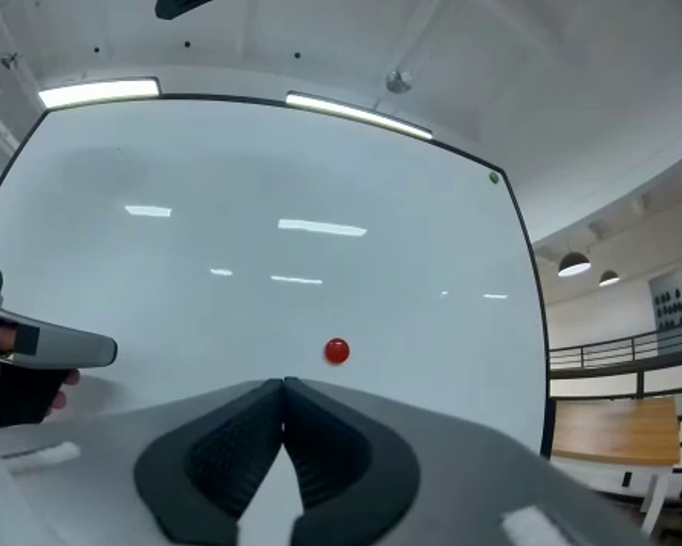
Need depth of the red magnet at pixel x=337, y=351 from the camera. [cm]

27.6 cm

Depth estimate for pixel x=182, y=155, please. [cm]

27.5 cm

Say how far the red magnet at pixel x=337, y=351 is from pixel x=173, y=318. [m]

0.198 m

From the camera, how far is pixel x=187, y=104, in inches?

12.0 in

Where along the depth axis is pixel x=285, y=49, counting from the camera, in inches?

60.8 in

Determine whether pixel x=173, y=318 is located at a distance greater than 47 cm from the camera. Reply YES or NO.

NO

